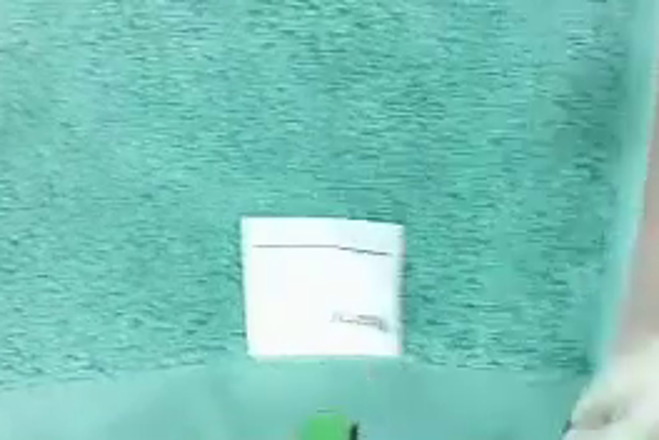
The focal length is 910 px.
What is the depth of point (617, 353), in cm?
20.0
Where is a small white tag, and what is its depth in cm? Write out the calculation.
Pixel: (323, 281)
Endpoints: (245, 287), (400, 287)
Apparent size = 400 - 245 = 155 px
True size: about 3.2 cm
Depth = focal length * true size / apparent size = 910 * 3.2 / 155 = 18.8 cm
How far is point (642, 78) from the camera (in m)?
0.18
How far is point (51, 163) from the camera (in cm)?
16.8
